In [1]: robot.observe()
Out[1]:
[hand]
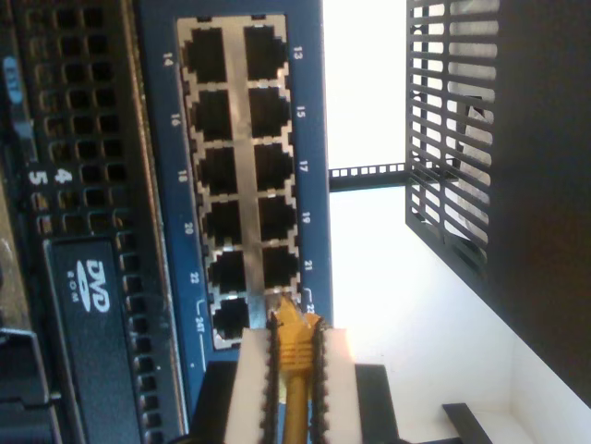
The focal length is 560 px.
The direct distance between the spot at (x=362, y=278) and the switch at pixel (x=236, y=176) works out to 225.1cm.
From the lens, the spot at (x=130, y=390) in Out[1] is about 14.7cm away.
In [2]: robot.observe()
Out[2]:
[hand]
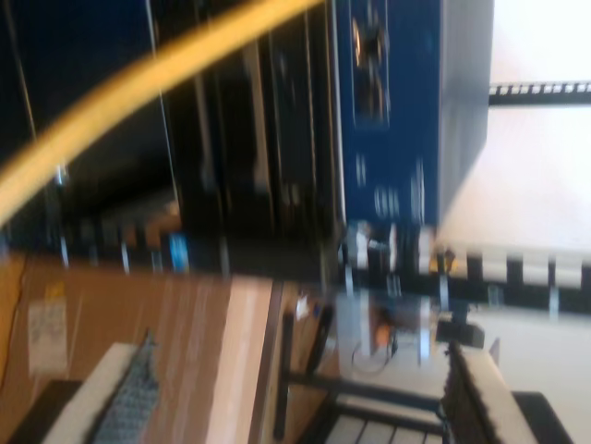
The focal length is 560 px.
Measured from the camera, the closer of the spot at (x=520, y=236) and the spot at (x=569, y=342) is the spot at (x=520, y=236).
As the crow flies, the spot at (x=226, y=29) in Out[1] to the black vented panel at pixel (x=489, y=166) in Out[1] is 30.1cm.
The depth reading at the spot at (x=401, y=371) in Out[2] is 180.1cm.
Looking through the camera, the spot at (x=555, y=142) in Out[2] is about 119.4cm away.
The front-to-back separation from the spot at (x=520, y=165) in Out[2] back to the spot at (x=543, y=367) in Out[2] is 48.7cm.
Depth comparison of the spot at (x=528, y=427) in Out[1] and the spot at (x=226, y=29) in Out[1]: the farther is the spot at (x=528, y=427) in Out[1].
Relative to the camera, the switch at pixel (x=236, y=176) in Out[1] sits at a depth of 14.4cm.
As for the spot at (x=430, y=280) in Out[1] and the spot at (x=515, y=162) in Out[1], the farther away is the spot at (x=430, y=280) in Out[1].
